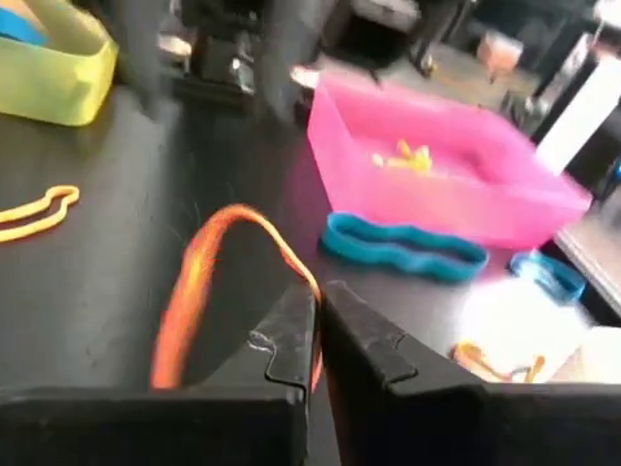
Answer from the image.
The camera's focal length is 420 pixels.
Input: Which is closer to where the photo was taken from, the spot at pixel [456, 153] or the spot at pixel [145, 240]?
Output: The spot at pixel [145, 240]
Input: Tell me how far into the scene the spot at pixel [75, 121] sits, measured from the camera.
Output: 351mm
Input: Camera-to-spot at pixel [136, 229] range?
Output: 287mm
Input: Along the viewing direction, how far away is the spot at pixel [422, 109]?
Output: 517mm
Input: What's the range from the camera to the spot at pixel [497, 82]?
Output: 4138mm
Input: Camera-to-spot at pixel [551, 190] range?
Output: 458mm
